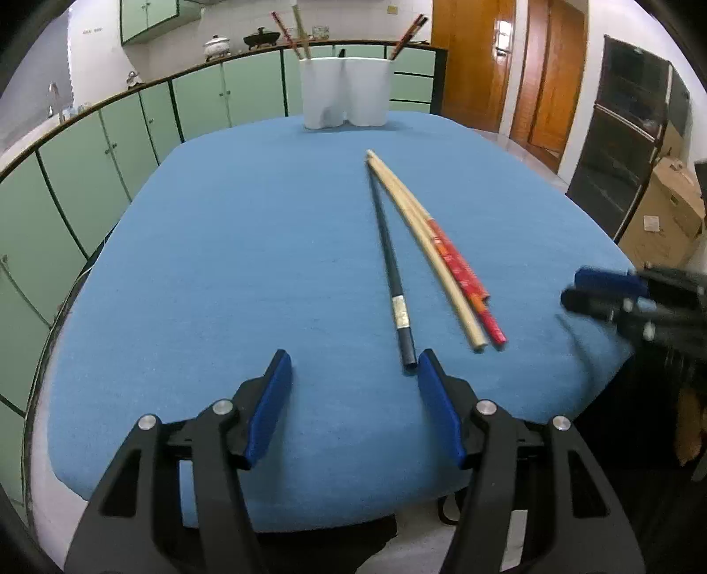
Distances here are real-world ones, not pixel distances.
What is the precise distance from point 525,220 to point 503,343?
152 millimetres

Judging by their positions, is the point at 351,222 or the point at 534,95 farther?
the point at 534,95

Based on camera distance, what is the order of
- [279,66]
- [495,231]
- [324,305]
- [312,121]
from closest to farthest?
[324,305]
[495,231]
[312,121]
[279,66]

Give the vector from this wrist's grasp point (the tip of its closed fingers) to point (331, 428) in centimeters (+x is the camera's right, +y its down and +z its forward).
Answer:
(-1.0, 2.6, -2.4)

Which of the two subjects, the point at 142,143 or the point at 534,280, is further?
the point at 142,143

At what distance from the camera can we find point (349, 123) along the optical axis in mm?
400

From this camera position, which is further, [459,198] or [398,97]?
[398,97]

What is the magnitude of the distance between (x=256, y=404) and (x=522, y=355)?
0.445ft

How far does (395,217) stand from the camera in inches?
8.18

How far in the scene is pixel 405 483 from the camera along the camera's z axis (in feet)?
0.296

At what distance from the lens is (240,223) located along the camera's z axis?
8.07 inches

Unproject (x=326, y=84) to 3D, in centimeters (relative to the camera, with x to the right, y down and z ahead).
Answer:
(-4.3, -30.8, 32.2)

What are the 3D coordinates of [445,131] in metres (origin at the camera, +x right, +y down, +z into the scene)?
(0.158, -0.278, 0.401)

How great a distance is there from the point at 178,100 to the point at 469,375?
249.0 cm

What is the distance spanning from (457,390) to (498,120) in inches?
126.25

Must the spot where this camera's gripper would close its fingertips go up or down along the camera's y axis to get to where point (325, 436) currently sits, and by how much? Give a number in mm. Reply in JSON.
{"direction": "down", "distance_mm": 29}

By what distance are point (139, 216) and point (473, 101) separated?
2.981m

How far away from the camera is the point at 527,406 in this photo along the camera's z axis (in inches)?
4.28

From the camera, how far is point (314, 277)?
16.4cm

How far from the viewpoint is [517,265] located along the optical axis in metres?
0.175

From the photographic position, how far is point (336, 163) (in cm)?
28.0

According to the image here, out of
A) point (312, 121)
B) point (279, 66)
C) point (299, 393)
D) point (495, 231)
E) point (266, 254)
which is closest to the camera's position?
point (299, 393)

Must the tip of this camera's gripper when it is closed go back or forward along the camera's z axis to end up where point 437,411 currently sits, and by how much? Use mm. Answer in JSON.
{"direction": "back", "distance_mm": 42}

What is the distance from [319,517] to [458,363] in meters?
0.098

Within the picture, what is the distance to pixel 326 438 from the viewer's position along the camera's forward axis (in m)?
0.104

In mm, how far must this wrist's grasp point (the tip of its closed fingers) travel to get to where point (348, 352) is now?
5

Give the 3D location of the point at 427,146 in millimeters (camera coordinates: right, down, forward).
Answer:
(100, -199, 332)
